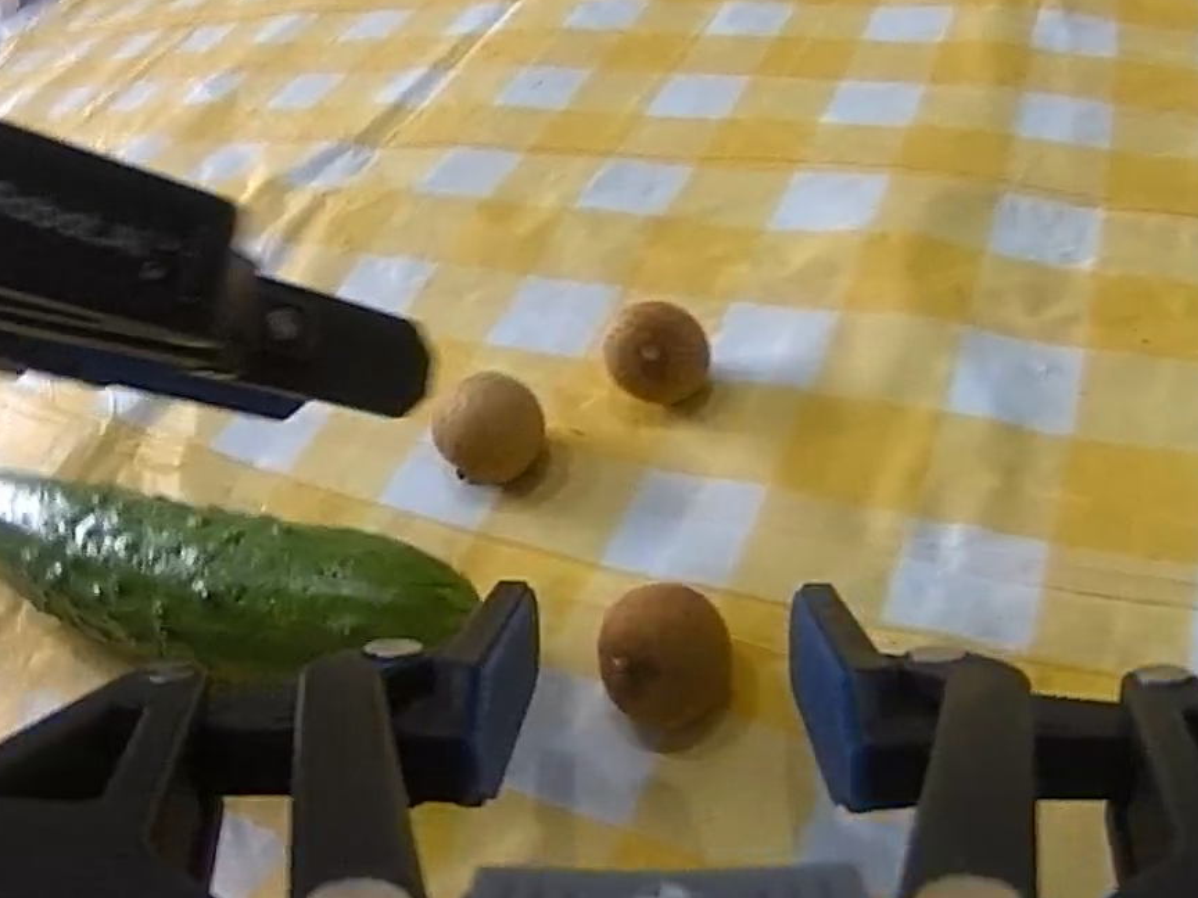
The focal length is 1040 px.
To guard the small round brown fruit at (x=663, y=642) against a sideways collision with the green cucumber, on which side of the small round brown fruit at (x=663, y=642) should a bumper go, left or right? Left.
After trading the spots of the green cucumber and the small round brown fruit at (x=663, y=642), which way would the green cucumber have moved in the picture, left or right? Right.
